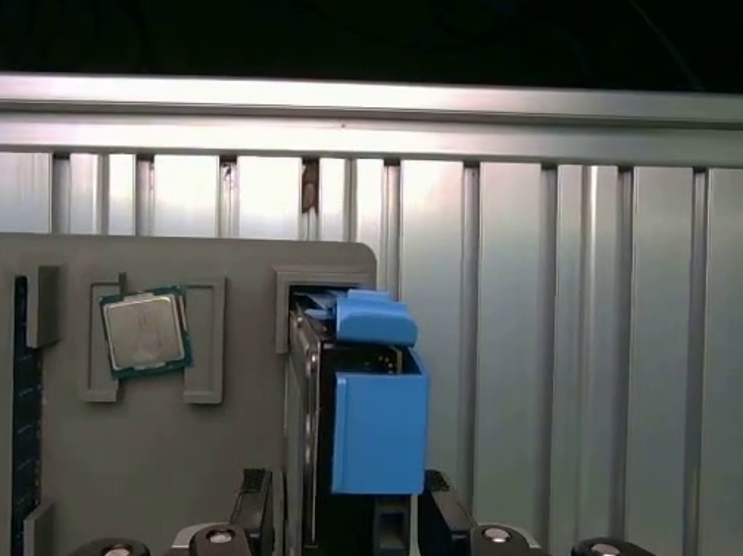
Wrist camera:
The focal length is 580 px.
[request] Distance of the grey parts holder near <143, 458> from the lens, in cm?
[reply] 27.0 centimetres
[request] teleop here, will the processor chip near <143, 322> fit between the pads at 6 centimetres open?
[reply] yes
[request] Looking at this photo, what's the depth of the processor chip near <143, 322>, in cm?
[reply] 25.8 centimetres
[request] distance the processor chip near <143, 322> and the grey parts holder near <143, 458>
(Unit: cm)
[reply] 6.6 centimetres
